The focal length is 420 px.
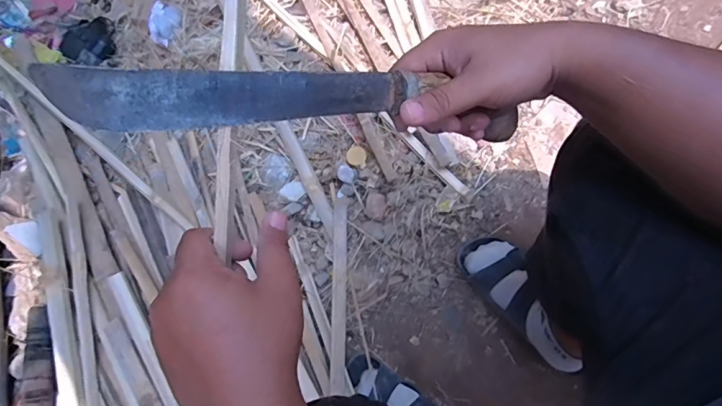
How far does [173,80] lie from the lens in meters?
0.25

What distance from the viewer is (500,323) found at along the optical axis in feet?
2.34

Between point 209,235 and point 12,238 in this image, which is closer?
point 209,235

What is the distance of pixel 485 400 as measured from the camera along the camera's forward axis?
2.198ft

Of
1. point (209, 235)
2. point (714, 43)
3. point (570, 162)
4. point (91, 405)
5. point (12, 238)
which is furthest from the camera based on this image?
point (714, 43)

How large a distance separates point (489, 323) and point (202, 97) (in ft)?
2.02

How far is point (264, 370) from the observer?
0.779 ft

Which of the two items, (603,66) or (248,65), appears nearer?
(603,66)

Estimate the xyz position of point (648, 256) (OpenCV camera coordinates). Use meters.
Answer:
(0.239, 0.044, 0.351)

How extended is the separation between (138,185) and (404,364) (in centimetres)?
54.5

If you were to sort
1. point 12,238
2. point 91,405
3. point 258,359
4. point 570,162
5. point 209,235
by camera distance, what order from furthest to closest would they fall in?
point 12,238 → point 91,405 → point 570,162 → point 209,235 → point 258,359

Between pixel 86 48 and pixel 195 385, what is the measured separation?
2.897ft

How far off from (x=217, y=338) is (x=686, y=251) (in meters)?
0.35

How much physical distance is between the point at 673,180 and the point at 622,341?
0.509 feet

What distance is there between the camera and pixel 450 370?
69.2cm

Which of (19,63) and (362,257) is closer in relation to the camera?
(362,257)

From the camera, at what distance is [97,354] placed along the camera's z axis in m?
0.64

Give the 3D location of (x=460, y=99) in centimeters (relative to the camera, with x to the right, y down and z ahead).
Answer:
(6.9, -7.3, 29.5)

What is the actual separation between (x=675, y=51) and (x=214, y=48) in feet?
2.62

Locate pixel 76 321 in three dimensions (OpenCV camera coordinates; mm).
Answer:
(-442, 184, 656)

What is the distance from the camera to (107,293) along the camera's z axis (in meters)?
0.68

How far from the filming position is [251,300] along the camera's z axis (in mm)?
252

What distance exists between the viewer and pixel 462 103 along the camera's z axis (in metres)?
0.30
